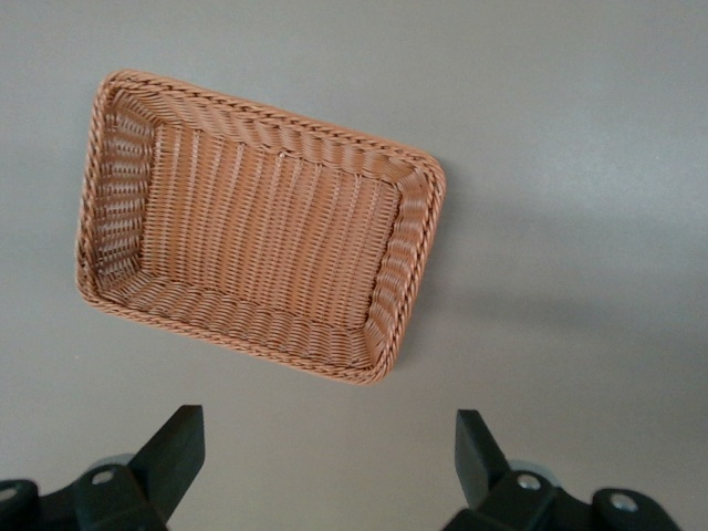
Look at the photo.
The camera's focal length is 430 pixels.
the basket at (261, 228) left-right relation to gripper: Left.
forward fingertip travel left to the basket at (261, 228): 32.4 centimetres.
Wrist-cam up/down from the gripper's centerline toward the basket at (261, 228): Up.
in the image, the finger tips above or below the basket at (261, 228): Below.
